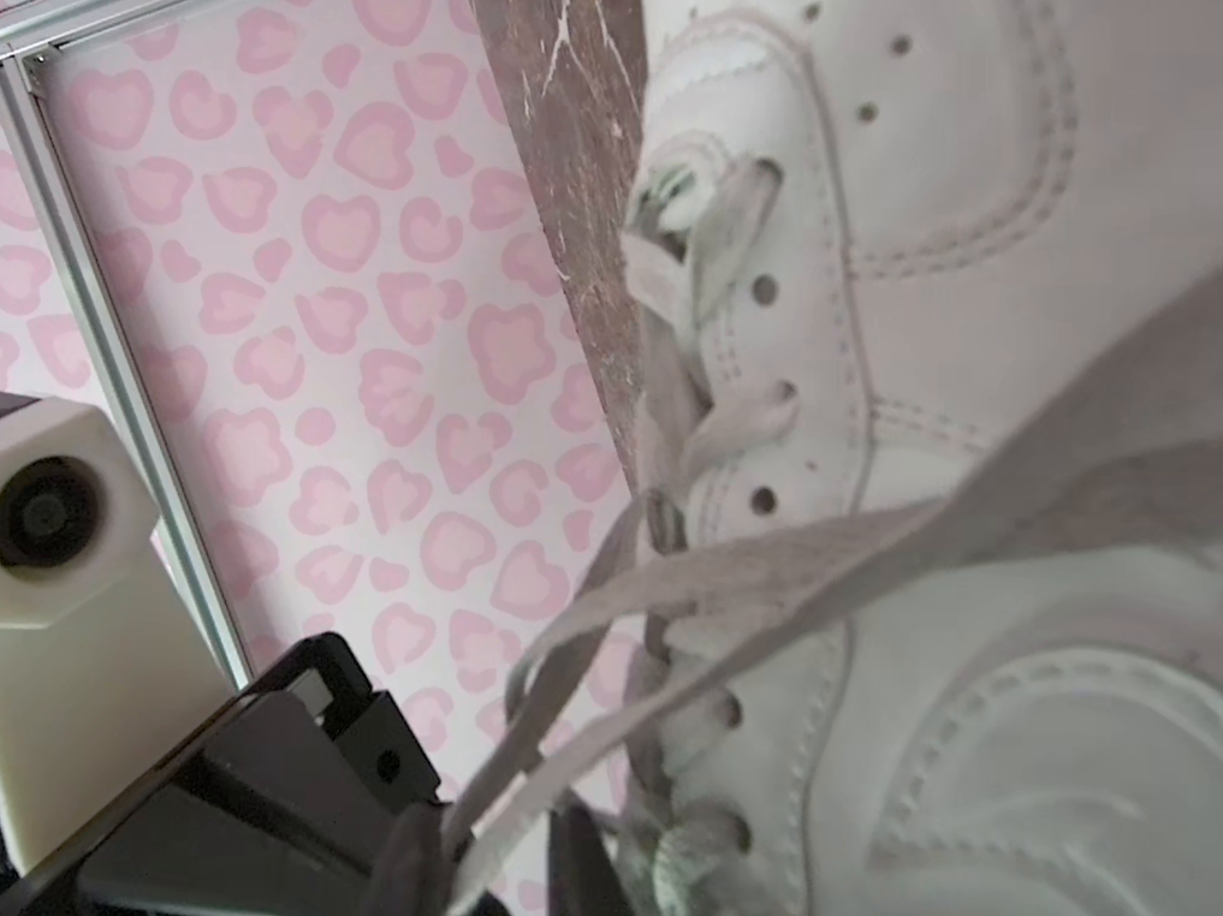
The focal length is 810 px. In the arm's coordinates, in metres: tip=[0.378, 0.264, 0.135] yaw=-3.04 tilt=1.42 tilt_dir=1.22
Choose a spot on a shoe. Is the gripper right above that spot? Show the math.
Shoe: pixel (1116, 11)
Where the gripper would land: (795, 735)
Error right in the image ≈ -0.060 m (measured parallel to the ground, though from here the point appears right of the landing spot)
Error up in the image ≈ 0.021 m
Image right, in the arm's axes = (cos(yaw), sin(yaw)) = (cos(-3.04), sin(-3.04)) = (-0.995, -0.101)
Image up, in the arm's axes = (-sin(yaw), cos(yaw)) = (0.101, -0.995)
Move = error right × image right + error up × image up = -0.060 × (-0.995, -0.101) + 0.021 × (0.101, -0.995) = (0.062, -0.015) m
Goal = tip + move = (0.378, 0.264) + (0.062, -0.015) = (0.440, 0.249) m
Length of the move = √(0.062² + (-0.015)²) = 0.064 m
Lined up (within 0.02 m)? 0.064 ≥ 0.02, so no
